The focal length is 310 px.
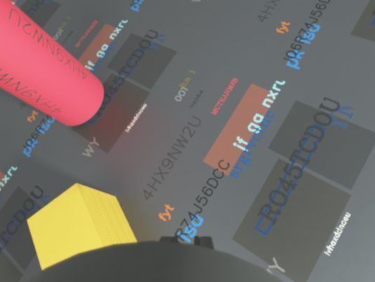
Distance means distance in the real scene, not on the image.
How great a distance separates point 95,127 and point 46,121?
59 millimetres

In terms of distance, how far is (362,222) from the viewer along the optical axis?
19.1 centimetres

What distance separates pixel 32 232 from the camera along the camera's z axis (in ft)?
0.69

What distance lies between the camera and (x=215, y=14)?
288 mm

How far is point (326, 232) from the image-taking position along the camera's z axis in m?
0.20

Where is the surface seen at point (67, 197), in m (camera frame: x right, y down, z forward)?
(-0.079, 0.037, 0.211)

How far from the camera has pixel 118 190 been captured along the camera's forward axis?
0.844 ft

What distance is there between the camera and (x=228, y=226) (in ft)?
0.71

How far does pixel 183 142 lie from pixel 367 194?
0.447 ft

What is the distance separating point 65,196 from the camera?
0.21m

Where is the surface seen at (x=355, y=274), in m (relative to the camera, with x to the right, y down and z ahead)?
(0.100, 0.079, 0.184)

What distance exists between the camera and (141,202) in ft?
0.81
